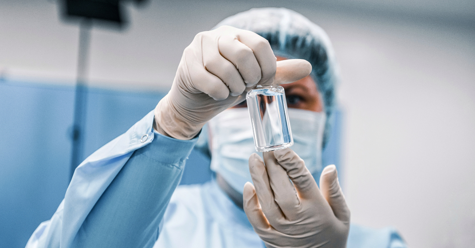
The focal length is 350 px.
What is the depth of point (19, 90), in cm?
68.7
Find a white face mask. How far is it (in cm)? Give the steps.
Position in the image: (242, 143)
Opposite edges: (209, 148), (323, 134)
Size in the image = sqrt((323 - 209)^2 + (148 - 134)^2) = 115 px
True size: about 15.7 cm
Depth = focal length * true size / size in the image = 350 * 15.7 / 115 = 47.8 cm
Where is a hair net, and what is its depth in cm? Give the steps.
Position in the image: (295, 46)
Opposite edges: (252, 8), (334, 85)
Size in the image = sqrt((334 - 252)^2 + (85 - 8)^2) = 112 px
True size: about 16.7 cm
Depth = focal length * true size / size in the image = 350 * 16.7 / 112 = 52.2 cm
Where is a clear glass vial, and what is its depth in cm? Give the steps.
Position in the image: (269, 118)
Opposite edges: (263, 86), (275, 149)
Size in the image = sqrt((275 - 263)^2 + (149 - 86)^2) = 64 px
True size: about 5.7 cm
Depth = focal length * true size / size in the image = 350 * 5.7 / 64 = 31.2 cm
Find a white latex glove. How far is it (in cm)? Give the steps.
Position in the image: (219, 78)
Opposite edges: (155, 117), (270, 48)
Size in the image = sqrt((270 - 155)^2 + (117 - 48)^2) = 134 px
True size: about 11.2 cm
Depth = focal length * true size / size in the image = 350 * 11.2 / 134 = 29.3 cm
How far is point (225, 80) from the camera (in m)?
0.284
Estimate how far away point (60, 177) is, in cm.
71.6
